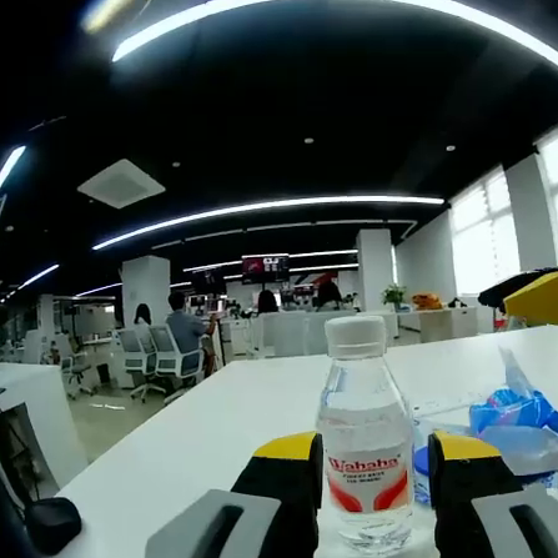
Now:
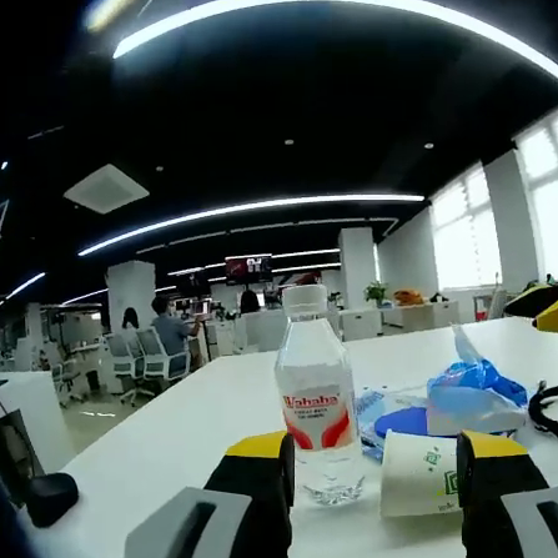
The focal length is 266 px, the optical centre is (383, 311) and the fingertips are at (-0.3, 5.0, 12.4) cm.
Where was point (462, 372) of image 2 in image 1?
[518, 407]
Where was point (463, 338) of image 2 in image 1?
[514, 366]
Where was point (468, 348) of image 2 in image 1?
[519, 377]
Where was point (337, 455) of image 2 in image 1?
[390, 513]
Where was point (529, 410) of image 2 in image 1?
out of view
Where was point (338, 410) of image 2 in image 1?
[397, 472]
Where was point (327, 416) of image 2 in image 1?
[383, 479]
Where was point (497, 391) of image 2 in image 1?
[552, 428]
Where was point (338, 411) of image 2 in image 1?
[397, 473]
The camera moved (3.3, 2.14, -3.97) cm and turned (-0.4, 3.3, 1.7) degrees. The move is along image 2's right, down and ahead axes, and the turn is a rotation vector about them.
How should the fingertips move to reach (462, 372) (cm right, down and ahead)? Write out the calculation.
In image 1: (518, 407)
Lens distortion: too large to triangulate
Estimated depth: about 25.4 cm
Right of the camera: about 7.9 cm
Down from the camera: about 6.1 cm
Offset = (right, down, depth) - fingertips = (7.9, 6.1, 25.4) - (-0.3, 5.0, 12.4) = (8.2, 1.1, 13.0) cm
Between the fingers? no
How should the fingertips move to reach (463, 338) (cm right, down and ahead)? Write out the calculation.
In image 1: (514, 366)
Lens distortion: too large to triangulate
Estimated depth: about 29.9 cm
Right of the camera: about 9.3 cm
Down from the camera: about 3.2 cm
Offset = (right, down, depth) - fingertips = (9.3, 3.2, 29.9) - (-0.3, 5.0, 12.4) = (9.6, -1.8, 17.5) cm
Between the fingers? no
